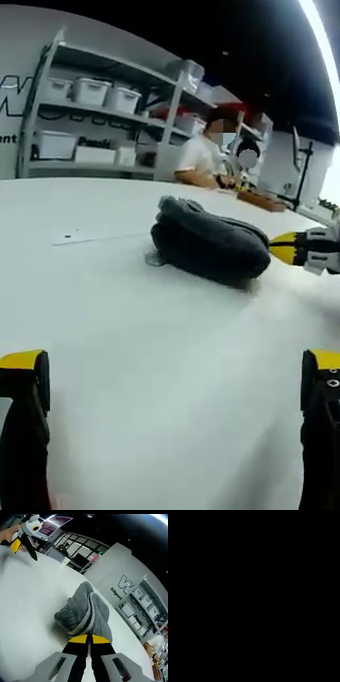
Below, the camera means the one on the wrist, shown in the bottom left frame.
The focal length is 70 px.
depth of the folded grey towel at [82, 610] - 0.133 meters
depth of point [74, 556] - 3.710 meters
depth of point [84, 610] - 0.135 meters
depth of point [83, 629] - 0.119 meters
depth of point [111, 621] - 0.429 meters
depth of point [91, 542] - 3.247 meters
